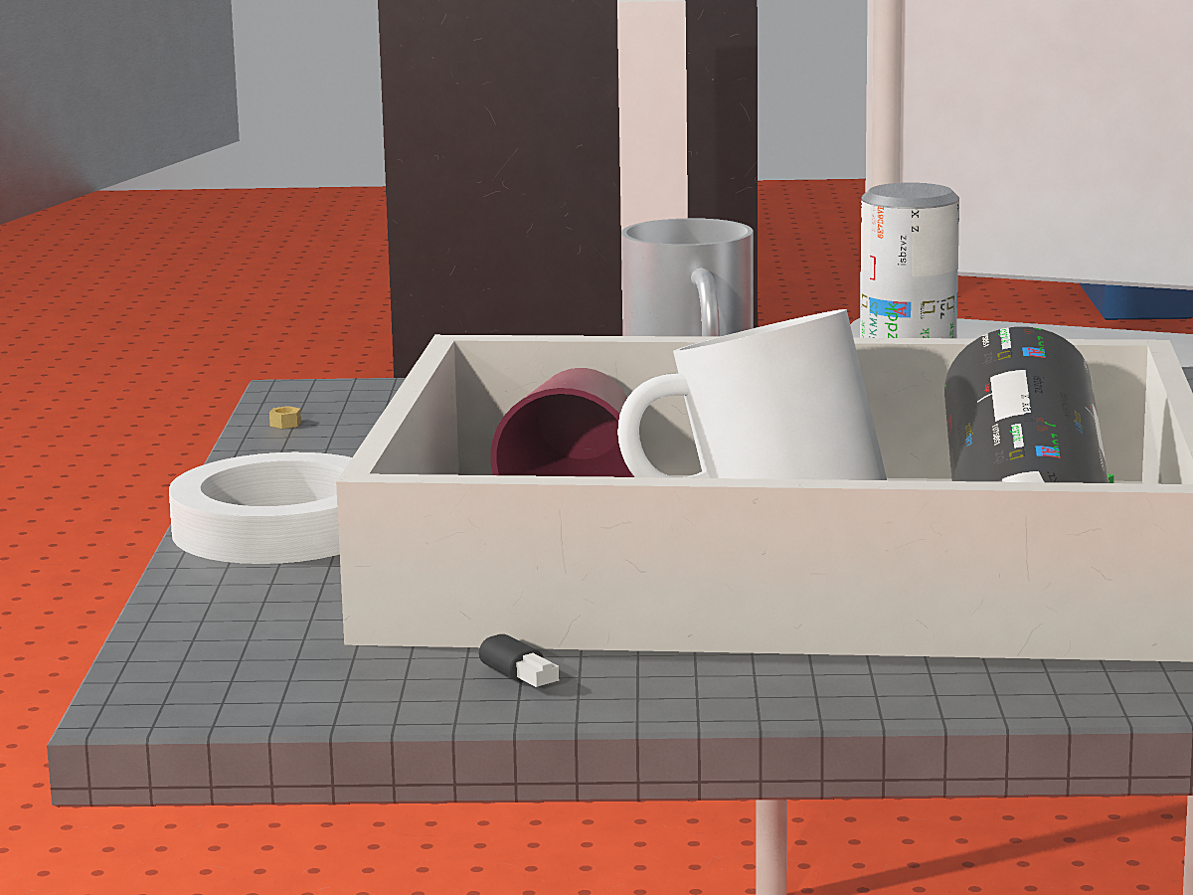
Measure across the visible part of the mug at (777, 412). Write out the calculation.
Real span ≈ 11.6 cm
Edge pixels: (620, 448), (866, 393)
Apparent span = √((866 - 620)² + (448 - 393)²) = 252 px
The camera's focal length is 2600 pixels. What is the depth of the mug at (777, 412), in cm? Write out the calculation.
Distance = focal length · real span / apparent span = 2600 · 11.6 / 252 = 119.7 cm
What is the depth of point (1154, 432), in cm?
128.0
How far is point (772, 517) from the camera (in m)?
1.103
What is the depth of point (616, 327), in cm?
408.6
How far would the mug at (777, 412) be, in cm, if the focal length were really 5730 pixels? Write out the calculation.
Distance = focal length · real span / apparent span = 5730 · 11.6 / 252 = 263.8 cm
